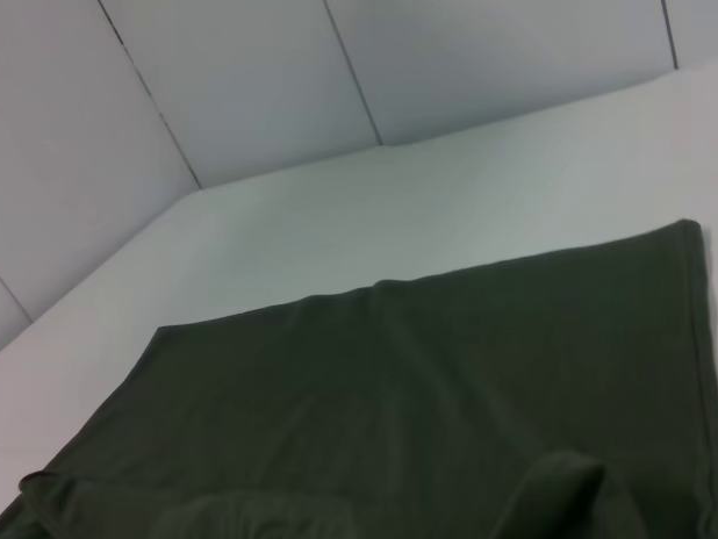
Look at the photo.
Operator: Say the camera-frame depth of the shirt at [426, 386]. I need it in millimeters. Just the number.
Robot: 488
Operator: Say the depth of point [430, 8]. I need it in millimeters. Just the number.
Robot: 875
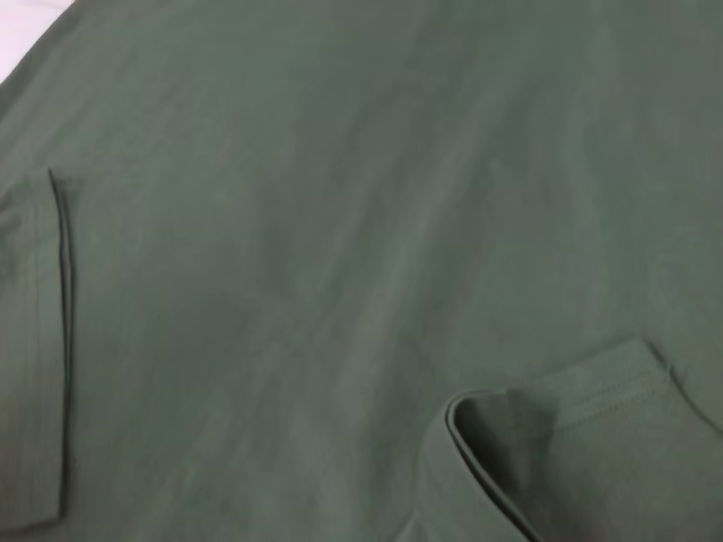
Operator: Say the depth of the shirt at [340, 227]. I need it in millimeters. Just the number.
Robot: 316
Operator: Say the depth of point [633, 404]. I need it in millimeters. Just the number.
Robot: 245
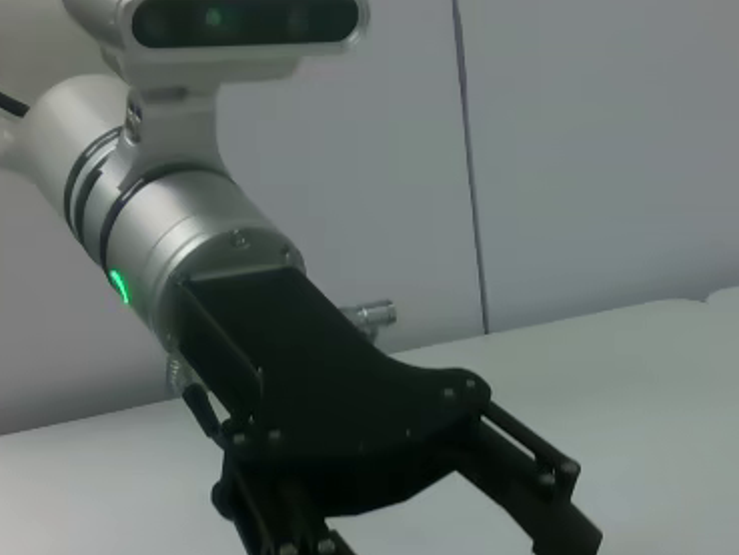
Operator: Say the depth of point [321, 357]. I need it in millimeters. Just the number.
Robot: 412
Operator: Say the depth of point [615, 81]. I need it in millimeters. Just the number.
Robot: 880
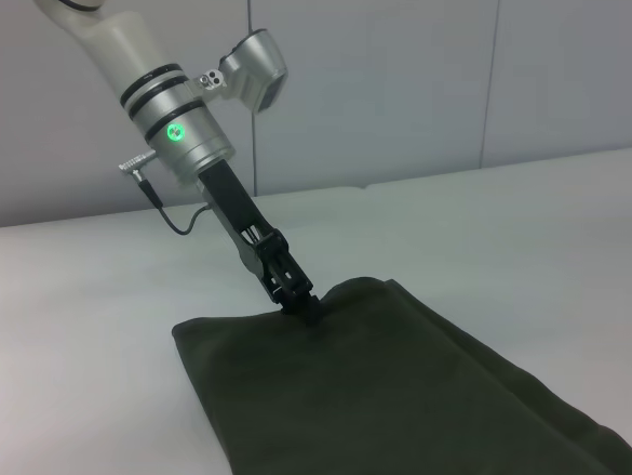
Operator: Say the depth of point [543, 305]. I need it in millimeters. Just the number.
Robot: 628
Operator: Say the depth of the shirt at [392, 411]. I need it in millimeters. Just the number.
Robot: 472
